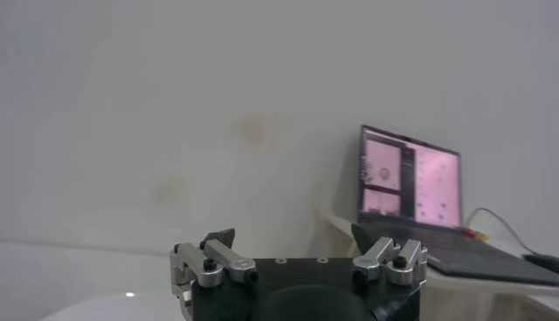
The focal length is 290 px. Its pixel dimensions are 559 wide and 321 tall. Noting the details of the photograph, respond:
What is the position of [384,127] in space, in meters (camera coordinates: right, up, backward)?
(0.294, 0.109, -0.821)

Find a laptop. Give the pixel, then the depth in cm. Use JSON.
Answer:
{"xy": [411, 187], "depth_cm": 77.8}

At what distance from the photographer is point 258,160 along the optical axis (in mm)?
713

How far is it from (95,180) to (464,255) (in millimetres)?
774

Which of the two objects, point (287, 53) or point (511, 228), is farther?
point (511, 228)

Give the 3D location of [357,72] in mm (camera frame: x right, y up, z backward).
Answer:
(207, 254, -785)

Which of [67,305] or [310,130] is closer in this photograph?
[67,305]

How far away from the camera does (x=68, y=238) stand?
1.916 ft

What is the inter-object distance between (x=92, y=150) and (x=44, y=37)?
23.0 cm

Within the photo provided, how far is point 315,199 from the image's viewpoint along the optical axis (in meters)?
0.768

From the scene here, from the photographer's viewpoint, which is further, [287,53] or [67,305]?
[287,53]

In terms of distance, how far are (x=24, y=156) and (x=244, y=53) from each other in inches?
19.64

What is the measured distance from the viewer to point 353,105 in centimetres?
78.6

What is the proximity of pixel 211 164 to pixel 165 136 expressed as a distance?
11.9 cm

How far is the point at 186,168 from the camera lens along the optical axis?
65.9 centimetres

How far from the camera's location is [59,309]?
40.7cm

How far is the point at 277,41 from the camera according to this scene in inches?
27.92

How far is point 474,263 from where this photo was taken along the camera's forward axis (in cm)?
52.7
